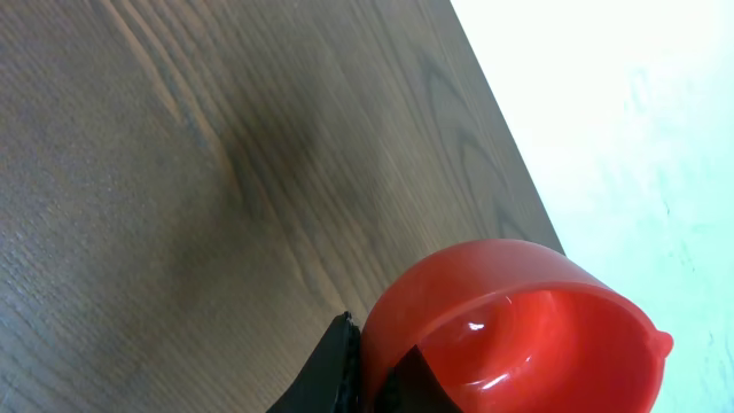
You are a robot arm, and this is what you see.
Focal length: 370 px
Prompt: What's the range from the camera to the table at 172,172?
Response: 221 millimetres

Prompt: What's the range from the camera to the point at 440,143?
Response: 391 millimetres

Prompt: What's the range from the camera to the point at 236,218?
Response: 243 millimetres

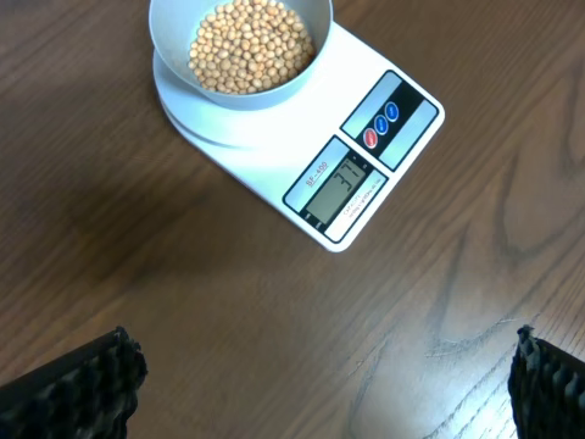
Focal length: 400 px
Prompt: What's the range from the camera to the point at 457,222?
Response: 314 millimetres

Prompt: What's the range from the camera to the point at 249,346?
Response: 304 millimetres

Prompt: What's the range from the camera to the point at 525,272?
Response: 304 millimetres

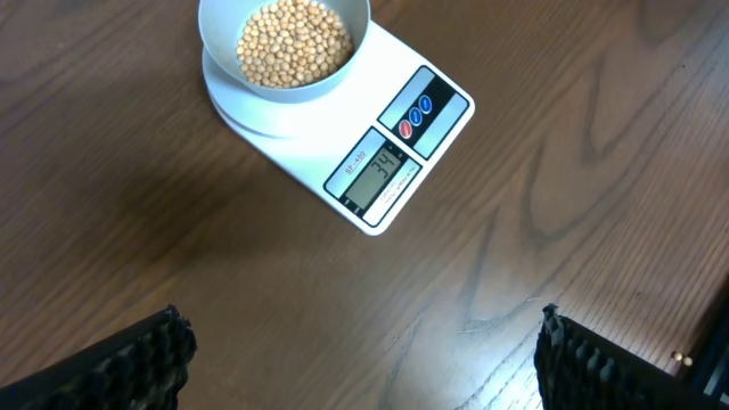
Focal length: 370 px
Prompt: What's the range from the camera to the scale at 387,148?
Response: 311 millimetres

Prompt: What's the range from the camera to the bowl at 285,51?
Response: 289 millimetres

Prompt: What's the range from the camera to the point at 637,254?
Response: 325 millimetres

